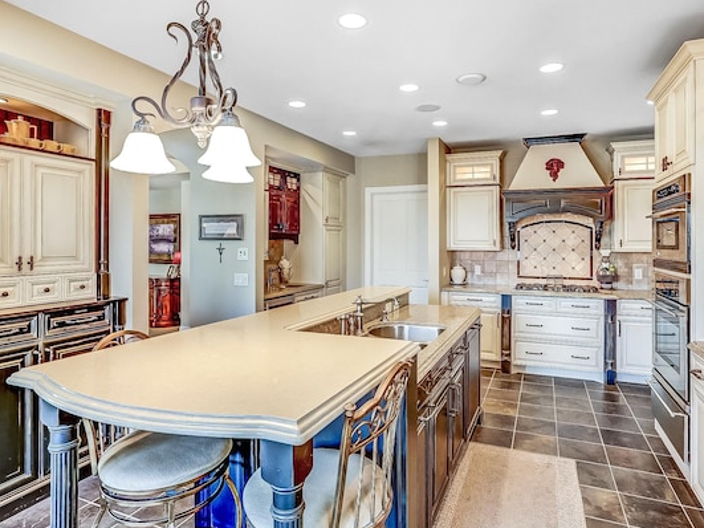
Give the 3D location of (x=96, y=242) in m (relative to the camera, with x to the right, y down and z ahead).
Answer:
(-1.73, -0.15, 3.07)

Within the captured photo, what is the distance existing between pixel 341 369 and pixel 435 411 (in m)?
0.82

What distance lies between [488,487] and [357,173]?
4.50 meters

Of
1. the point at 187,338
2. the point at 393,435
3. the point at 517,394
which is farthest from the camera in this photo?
the point at 517,394

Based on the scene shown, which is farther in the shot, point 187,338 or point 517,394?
point 517,394

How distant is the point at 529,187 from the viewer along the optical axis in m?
4.86

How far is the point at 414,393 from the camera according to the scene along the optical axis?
1686 millimetres

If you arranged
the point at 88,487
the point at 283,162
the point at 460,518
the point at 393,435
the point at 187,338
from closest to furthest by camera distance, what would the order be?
1. the point at 393,435
2. the point at 187,338
3. the point at 460,518
4. the point at 88,487
5. the point at 283,162

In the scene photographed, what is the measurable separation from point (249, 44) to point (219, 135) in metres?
1.13

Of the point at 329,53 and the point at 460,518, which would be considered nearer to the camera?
the point at 460,518

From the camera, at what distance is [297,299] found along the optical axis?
4.88 meters

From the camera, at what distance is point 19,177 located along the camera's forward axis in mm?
2623

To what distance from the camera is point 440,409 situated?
6.95ft

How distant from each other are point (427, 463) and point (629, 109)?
3.63 meters

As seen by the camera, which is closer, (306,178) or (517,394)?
(517,394)

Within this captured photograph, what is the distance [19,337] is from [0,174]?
91 centimetres

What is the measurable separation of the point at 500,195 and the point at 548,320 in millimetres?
1551

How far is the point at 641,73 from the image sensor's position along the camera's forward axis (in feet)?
9.76

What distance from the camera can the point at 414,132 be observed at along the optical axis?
15.4 ft

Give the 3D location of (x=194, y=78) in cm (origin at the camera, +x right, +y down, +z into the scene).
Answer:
(-116, -137, 332)

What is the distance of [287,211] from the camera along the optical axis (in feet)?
17.3

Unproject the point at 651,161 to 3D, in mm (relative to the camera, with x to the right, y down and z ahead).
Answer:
(3111, -1066, 4378)

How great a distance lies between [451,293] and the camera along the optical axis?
5027 millimetres
